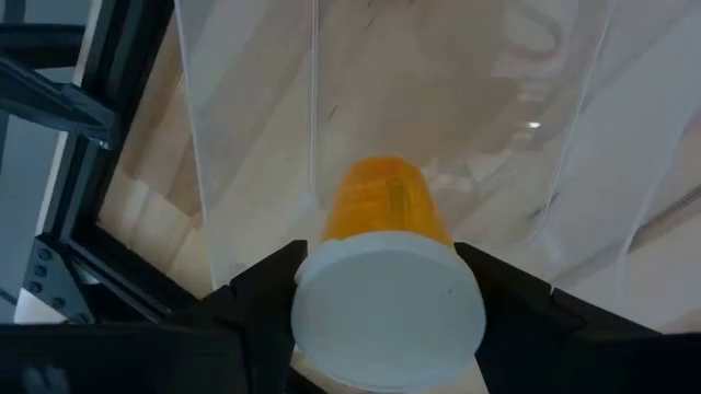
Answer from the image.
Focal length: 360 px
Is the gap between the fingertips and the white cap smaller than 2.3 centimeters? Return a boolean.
false
